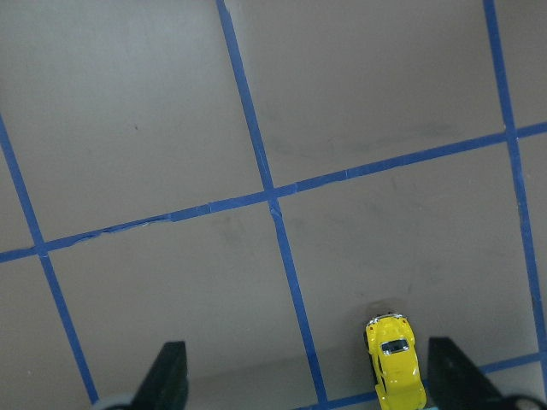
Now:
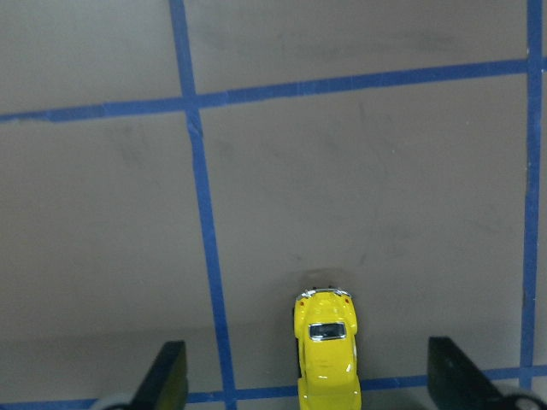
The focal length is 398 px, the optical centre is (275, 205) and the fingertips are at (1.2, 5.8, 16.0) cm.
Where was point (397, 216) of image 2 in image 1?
[430, 254]
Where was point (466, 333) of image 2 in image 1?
[493, 332]
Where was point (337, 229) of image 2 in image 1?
[388, 269]
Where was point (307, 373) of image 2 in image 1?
[385, 379]
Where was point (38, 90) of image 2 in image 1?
[160, 201]
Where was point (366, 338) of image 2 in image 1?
[421, 347]
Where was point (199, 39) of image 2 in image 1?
[272, 150]
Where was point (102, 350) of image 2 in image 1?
[223, 386]
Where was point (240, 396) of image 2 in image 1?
[332, 406]
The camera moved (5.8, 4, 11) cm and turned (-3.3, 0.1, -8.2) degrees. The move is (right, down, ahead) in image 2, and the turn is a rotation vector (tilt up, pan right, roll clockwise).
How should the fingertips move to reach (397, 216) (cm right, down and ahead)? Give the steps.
In image 1: (430, 254)
Lens distortion: small
With the camera's turn undone = (430, 254) rotated by (3.3, -0.1, 8.2) degrees = (421, 252)
Disparity in y = 252 - 216 = 36 px
Pixels from centre = 252 - 205 = 47 px
Depth = (focal length * move down - pixels from centre * move ahead) / disparity = (398 * 4 - 47 * 11) / 36 = (1592 - 517) / 36 = 1075 / 36 = 29.9 cm
Right of the camera = (x - centre x) * depth / focal length = (397 - 275) * 29.9 / 398 = 9.2 cm
Down from the camera = (y - centre y) * depth / focal length = (216 - 205) * 29.9 / 398 = 0.8 cm
Offset = (right, down, depth) - fingertips = (9.2, 0.8, 29.9) - (1.2, 5.8, 16.0) = (8.0, -5.0, 13.9) cm
Would the fingertips close on that exact spot? no
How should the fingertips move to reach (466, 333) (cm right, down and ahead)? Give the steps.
In image 1: (493, 332)
Lens distortion: small
With the camera's turn undone = (493, 332) rotated by (3.3, -0.1, 8.2) degrees = (470, 336)
Disparity in x = 470 - 466 = 4 px, too small to triangulate
Estimated depth ≈ 31.1 cm
Right of the camera = (x - centre x) * depth / focal length = (466 - 275) * 31.1 / 398 = 14.9 cm
Down from the camera = (y - centre y) * depth / focal length = (333 - 205) * 31.1 / 398 = 10.0 cm
Offset = (right, down, depth) - fingertips = (14.9, 10.0, 31.1) - (1.2, 5.8, 16.0) = (13.7, 4.2, 15.1) cm
Would the fingertips close on that exact spot? no
